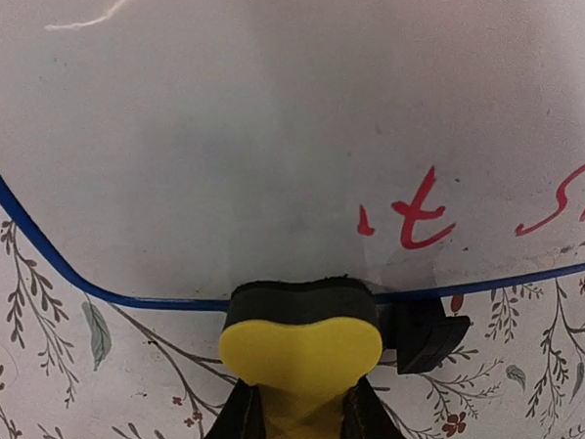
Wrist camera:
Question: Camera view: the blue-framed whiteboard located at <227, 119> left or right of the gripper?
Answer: Left, I think.

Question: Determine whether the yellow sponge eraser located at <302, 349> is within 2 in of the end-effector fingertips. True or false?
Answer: True

